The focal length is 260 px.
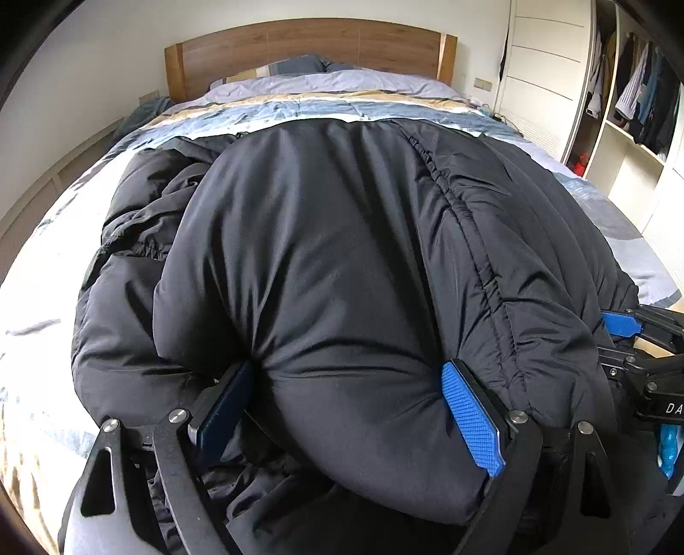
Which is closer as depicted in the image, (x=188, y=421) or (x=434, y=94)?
(x=188, y=421)

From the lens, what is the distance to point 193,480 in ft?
0.130

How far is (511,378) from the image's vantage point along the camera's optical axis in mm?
80

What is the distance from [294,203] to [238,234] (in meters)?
0.026

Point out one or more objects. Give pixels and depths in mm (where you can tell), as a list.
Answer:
- wooden headboard (308, 46)
- open wardrobe (632, 94)
- striped duvet (342, 104): 756 mm

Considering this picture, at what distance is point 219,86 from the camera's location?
3.151 feet

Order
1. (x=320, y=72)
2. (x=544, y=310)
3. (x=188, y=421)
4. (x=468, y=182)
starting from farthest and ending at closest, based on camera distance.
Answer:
(x=320, y=72), (x=468, y=182), (x=544, y=310), (x=188, y=421)

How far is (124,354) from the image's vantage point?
83 mm

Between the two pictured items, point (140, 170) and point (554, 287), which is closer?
point (554, 287)

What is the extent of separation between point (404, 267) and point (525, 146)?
3.116 feet

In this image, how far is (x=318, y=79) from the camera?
1.016 meters

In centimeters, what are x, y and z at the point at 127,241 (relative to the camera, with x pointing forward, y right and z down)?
(11.6, -13.3, -3.0)

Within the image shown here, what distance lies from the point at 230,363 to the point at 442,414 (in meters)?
0.082

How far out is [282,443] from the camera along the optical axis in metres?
0.088

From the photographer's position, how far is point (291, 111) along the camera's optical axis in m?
0.659

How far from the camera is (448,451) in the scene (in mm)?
69

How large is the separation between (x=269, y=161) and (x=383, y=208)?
58 millimetres

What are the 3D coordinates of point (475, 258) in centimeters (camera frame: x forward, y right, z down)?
(9.9, 5.2, -1.3)
